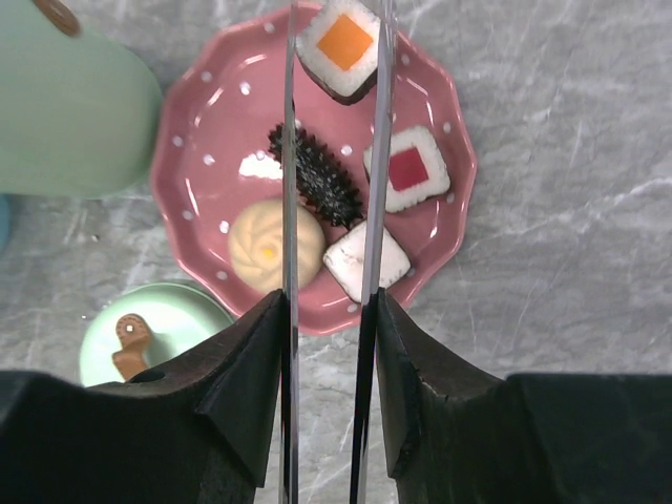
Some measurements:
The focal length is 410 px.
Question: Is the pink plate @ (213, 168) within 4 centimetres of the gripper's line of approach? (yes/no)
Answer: No

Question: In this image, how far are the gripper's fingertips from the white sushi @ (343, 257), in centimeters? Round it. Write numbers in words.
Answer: Nine centimetres

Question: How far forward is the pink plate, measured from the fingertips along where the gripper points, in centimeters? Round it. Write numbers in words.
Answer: Thirteen centimetres

